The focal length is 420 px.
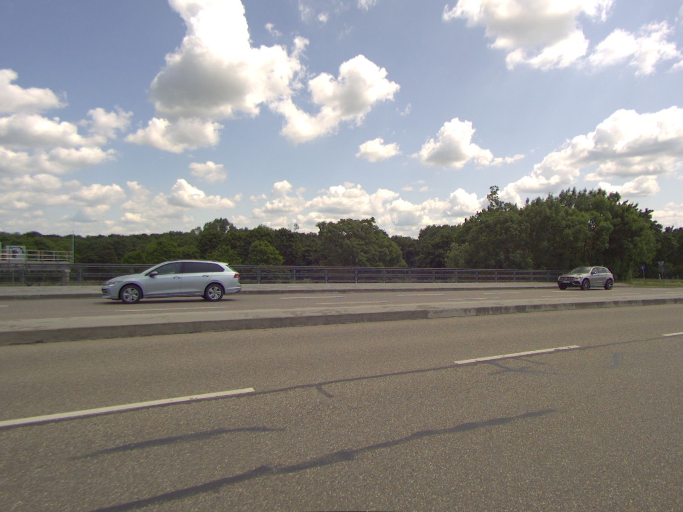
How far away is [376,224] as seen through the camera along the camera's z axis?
75.8 meters

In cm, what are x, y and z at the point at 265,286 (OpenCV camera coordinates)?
(-292, 111, 1622)

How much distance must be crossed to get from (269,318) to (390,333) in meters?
2.49

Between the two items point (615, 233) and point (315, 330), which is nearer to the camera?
point (315, 330)

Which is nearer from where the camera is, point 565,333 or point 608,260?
point 565,333

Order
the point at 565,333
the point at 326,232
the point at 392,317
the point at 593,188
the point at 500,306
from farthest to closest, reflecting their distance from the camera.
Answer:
the point at 326,232 > the point at 593,188 > the point at 500,306 > the point at 392,317 > the point at 565,333

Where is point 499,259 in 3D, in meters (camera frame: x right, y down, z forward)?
(14.32, 0.29, 37.70)

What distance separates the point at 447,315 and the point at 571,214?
3520 centimetres

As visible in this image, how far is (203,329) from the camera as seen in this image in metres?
7.47

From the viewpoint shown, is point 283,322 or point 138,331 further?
point 283,322

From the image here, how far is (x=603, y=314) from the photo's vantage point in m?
10.8

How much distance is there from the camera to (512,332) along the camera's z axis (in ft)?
26.0

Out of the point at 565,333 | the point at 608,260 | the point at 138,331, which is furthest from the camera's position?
the point at 608,260

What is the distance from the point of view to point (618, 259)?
46080 mm

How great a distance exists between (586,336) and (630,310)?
210 inches

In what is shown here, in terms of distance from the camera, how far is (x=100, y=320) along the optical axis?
710 centimetres

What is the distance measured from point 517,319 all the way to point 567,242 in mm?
41150

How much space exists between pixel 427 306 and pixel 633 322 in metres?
4.71

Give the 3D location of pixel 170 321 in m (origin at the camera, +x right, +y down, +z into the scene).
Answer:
(-3.04, 1.13, 7.56)

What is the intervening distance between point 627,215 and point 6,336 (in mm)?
48588

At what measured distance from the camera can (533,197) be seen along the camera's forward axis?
4055cm

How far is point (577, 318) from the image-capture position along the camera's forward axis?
9.89 metres

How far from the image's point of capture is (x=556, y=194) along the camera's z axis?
4578cm
